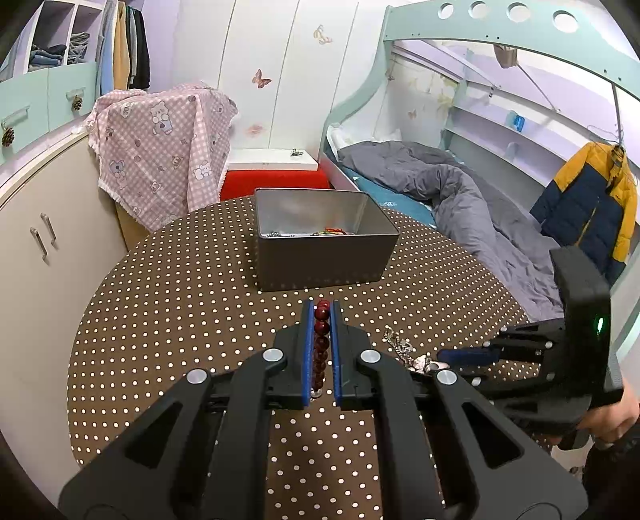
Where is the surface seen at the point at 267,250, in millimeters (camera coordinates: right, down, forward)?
(-47, 3, 210)

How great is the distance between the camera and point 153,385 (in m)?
0.136

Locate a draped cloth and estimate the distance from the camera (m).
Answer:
[159, 147], 0.735 m

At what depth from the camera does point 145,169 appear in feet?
2.485

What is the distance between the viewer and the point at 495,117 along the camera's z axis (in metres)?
1.369

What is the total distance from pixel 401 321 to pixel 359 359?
0.183 meters

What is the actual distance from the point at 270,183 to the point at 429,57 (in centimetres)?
159.6

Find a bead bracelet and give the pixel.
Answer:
[321,343]

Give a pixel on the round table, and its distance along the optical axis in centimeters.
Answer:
(180, 303), 20.5 centimeters

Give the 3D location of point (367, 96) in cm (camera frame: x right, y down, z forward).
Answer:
(33.0, -108.9, 152.2)

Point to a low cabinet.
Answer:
(268,159)

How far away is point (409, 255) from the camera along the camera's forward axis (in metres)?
0.336

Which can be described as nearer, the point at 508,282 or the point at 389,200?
the point at 508,282

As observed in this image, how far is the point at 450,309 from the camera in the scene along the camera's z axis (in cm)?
26.3

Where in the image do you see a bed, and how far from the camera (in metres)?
(440, 192), 1.120 metres

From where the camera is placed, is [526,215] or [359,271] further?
[526,215]

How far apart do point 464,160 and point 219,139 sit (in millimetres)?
1917

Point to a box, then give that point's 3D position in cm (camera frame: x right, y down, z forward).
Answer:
(324, 256), at (0.3, 0.8, 23.1)

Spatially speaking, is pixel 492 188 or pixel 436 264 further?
pixel 492 188

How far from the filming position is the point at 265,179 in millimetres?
1384

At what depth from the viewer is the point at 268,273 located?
22.8cm

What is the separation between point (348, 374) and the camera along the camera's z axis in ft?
0.240

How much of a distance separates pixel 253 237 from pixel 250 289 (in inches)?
3.44
